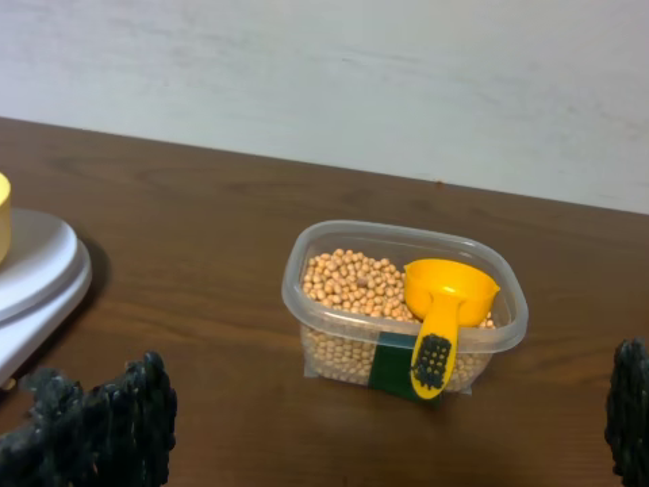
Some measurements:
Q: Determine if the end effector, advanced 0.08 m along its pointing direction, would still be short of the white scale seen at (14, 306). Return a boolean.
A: true
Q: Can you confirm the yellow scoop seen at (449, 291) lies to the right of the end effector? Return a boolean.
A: true
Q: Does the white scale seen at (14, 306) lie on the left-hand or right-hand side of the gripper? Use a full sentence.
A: From the hand's current position, the white scale seen at (14, 306) is to the left.
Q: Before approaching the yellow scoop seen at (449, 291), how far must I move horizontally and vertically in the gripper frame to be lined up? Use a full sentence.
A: It's 1.8 in to the right and 3.3 in down in the gripper's frame.
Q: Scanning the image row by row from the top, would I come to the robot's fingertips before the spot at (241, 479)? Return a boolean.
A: True.
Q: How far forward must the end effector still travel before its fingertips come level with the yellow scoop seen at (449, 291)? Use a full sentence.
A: In the pointing direction, the distance still to close between the jaws and the yellow scoop seen at (449, 291) is 7.3 in.
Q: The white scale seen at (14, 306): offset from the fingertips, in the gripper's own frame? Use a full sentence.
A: Go 8.9 in to the left, 3.0 in down and 6.0 in forward.
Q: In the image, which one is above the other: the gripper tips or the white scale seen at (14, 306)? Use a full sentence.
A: In the image, the white scale seen at (14, 306) is above the gripper tips.
